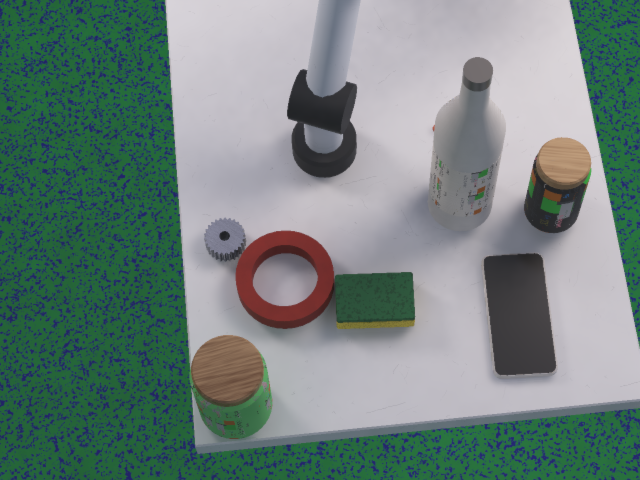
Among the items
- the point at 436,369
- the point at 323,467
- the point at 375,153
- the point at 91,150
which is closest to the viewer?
the point at 436,369

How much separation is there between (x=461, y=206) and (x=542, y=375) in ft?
0.688

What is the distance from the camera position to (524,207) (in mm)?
1738

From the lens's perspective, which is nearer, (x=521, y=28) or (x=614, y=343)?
(x=614, y=343)

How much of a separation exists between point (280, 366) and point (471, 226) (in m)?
0.277

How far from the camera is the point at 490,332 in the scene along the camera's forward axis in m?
1.679

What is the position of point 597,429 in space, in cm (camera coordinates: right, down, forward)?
(48.2, 32.9, 258.7)

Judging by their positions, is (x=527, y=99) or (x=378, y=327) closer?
(x=378, y=327)

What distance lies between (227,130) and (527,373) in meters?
0.468

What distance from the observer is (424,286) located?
67.44 inches

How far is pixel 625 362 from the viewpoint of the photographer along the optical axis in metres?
1.669

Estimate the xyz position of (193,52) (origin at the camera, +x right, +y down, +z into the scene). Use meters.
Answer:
(-0.157, -0.233, 1.851)

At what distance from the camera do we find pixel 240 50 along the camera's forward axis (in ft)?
6.072

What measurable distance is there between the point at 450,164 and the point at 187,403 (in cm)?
115.3

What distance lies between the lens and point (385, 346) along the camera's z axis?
66.29 inches

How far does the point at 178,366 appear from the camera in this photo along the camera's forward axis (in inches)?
104.52

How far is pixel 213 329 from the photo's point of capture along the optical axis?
1698 millimetres
